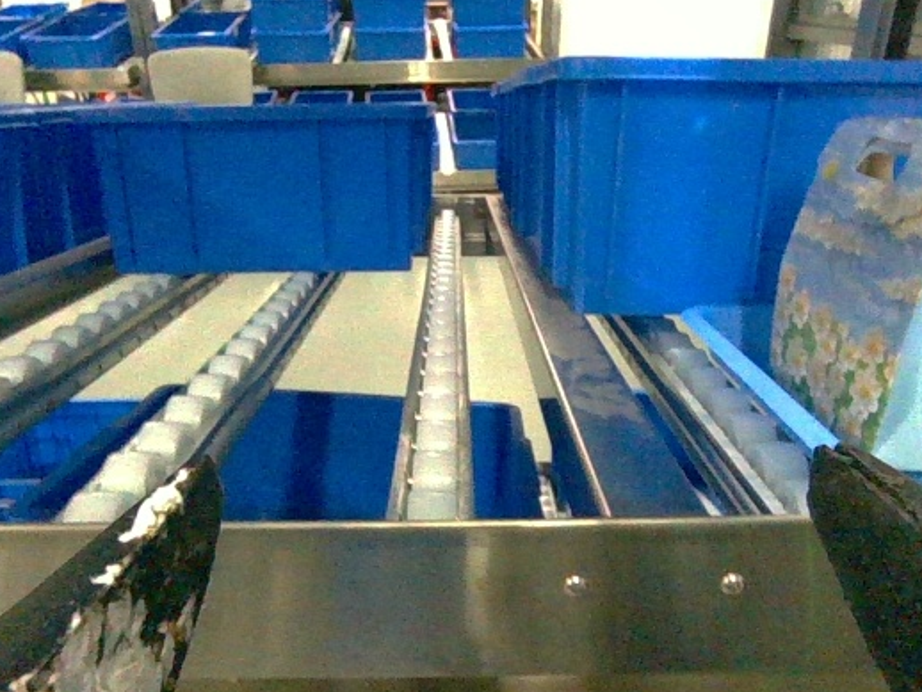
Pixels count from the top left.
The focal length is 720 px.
fingertips to the large blue bin at (654, 175): 16 inches
fingertips to the flower gift bag: 12 inches
